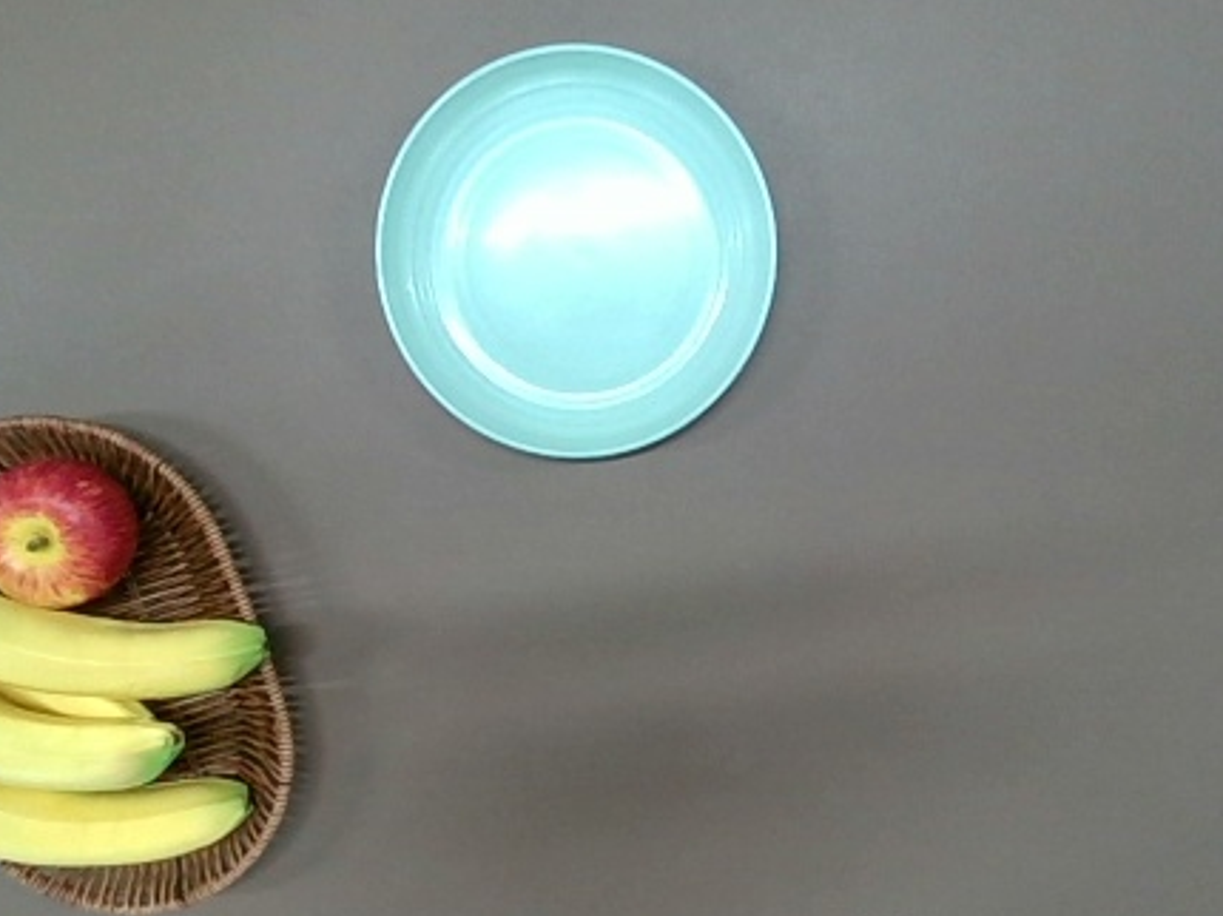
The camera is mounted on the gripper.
<question>Quick check: how far is the brown wicker basket at (186, 570) from the plate at (578, 229)?</question>
<answer>In the real scene, the brown wicker basket at (186, 570) and the plate at (578, 229) are separated by 27.3 cm, point to point.</answer>
<question>In the real world, how wide is the plate at (578, 229)?</question>
<answer>To fit around the plate at (578, 229), the fingers should spread 19.5 cm.</answer>
<question>So how far away from us is the plate at (578, 229) in this picture?</question>
<answer>The z-distance from the camera to the plate at (578, 229) is 55.3 cm.</answer>
